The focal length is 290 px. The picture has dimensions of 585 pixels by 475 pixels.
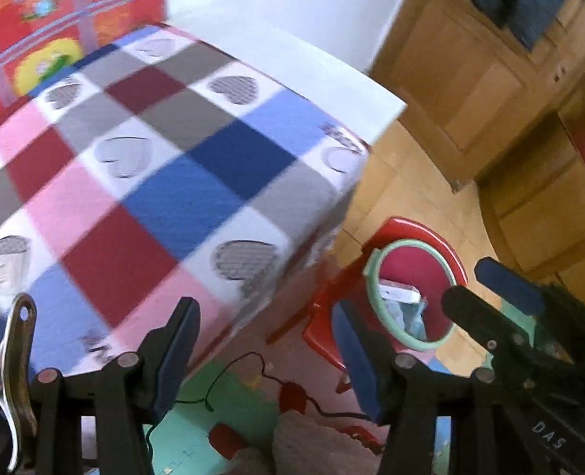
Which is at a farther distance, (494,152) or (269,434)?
(494,152)

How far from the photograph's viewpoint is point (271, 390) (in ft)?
2.81

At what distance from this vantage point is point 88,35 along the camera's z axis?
0.26 metres

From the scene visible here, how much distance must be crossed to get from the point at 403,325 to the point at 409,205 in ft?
2.79

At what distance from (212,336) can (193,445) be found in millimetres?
820

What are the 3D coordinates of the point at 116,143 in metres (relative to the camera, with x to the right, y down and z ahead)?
(-0.166, -0.090, 0.227)

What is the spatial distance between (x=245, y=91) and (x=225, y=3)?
13.24 inches

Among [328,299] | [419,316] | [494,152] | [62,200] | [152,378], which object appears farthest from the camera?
[494,152]

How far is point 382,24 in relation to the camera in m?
1.17

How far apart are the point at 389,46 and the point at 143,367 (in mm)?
1789

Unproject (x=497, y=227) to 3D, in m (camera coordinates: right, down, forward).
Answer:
(1.151, -0.044, 1.317)

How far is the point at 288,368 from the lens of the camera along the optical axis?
898 millimetres

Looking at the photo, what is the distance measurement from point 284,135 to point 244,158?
0.05 metres

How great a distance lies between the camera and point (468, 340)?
110.1cm

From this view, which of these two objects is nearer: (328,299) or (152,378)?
(152,378)

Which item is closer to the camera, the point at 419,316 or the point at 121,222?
the point at 121,222

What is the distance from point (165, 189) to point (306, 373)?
86.4cm

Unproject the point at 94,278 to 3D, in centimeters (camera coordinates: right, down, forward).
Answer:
(-14.8, 3.2, 17.9)

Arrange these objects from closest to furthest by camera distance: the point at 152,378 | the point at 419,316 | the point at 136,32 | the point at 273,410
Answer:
1. the point at 152,378
2. the point at 136,32
3. the point at 419,316
4. the point at 273,410

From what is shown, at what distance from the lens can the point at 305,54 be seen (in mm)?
364

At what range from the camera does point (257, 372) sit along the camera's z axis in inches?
34.19

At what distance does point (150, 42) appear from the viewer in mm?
307

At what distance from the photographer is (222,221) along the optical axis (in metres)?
0.22
